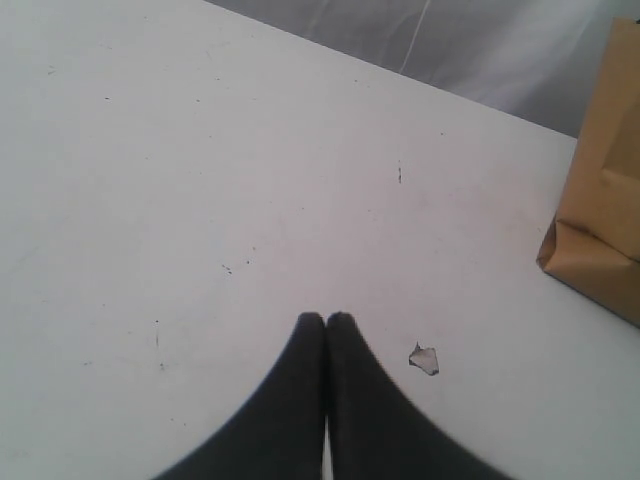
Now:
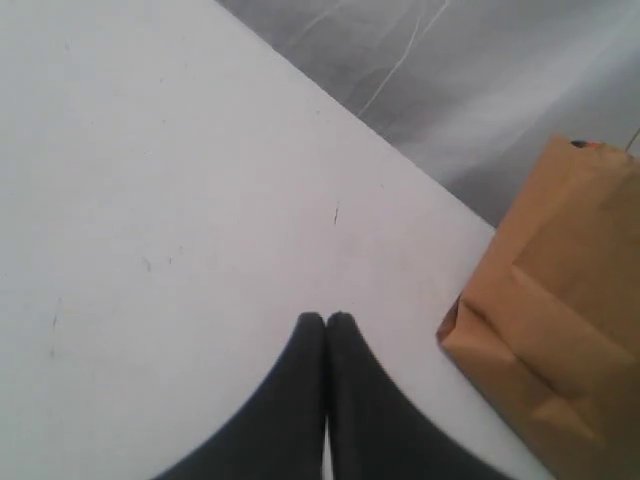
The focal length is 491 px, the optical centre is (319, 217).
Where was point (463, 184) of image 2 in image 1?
[530, 104]
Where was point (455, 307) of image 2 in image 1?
[552, 229]
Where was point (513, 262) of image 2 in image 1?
[603, 166]
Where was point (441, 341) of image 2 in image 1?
[544, 266]
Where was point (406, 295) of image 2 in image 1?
[495, 231]
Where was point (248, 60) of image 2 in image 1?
[277, 53]
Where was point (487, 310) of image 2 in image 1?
[587, 223]
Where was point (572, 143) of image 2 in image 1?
[637, 22]
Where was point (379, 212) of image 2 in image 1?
[446, 158]
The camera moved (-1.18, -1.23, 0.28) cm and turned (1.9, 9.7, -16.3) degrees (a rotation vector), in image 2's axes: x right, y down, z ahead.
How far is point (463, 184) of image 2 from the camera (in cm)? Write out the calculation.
Same point in image 1: (530, 104)
Lens distortion: small
Without the rotation = (530, 104) rotated by (-1.9, -9.7, 16.3) degrees = (457, 175)
Parallax in y = 175 − 184 = -9 px, too small to triangulate
Depth ≈ 83.4 cm
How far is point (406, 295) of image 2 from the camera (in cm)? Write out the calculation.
Same point in image 1: (495, 231)
Lens distortion: small
Without the rotation = (495, 231) rotated by (-1.9, -9.7, 16.3) degrees = (395, 282)
Parallax in y = 282 − 295 = -13 px
Pixels from centre = 282 − 217 = 65 px
Depth = (focal length × move down − pixels from centre × move ahead) / parallax = (491 × (-1.23) − 65 × 0.28) / (-13) = (-603.93 − 18.2) / (-13) = -622.13 / (-13) = 47.9 cm
